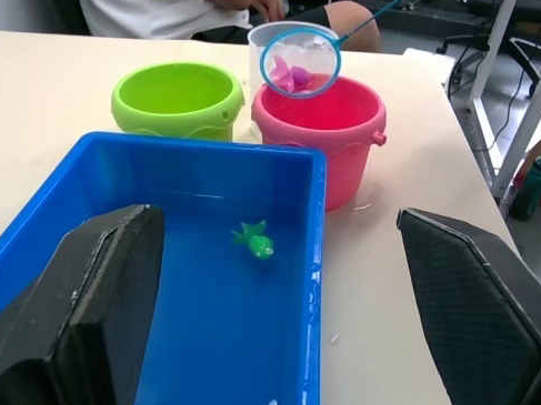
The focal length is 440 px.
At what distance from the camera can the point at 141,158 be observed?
0.33m

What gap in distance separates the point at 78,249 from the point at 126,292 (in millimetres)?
10

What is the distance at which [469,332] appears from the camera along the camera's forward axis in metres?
0.07

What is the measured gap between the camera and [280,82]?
37.1cm

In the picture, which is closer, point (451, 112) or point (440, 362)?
point (440, 362)

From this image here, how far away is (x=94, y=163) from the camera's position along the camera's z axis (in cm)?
32.9

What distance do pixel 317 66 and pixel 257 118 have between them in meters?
0.08

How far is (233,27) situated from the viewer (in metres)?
0.95

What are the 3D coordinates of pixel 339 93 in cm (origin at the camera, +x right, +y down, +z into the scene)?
(5.9, -9.3, 37.4)

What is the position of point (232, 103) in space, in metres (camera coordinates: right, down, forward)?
(-0.031, -0.078, 0.343)

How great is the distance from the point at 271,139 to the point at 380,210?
11.3 centimetres

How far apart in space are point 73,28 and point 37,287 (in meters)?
1.11

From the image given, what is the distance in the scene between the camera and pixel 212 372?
0.24 m

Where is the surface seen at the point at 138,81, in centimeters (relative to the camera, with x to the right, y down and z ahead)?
(-11.9, -10.8, 38.6)

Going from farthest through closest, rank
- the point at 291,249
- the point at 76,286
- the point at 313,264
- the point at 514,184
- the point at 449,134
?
the point at 514,184 > the point at 449,134 > the point at 291,249 > the point at 313,264 > the point at 76,286

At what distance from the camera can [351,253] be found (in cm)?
32.5

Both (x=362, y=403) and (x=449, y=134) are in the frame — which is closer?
(x=362, y=403)

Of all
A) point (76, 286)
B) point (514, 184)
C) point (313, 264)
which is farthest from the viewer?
point (514, 184)

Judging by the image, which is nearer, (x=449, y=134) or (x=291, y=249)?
(x=291, y=249)

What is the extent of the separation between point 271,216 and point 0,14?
893 mm

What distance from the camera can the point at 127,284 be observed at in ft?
0.23

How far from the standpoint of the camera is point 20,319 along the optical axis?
5.7 centimetres

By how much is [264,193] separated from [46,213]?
15.0cm
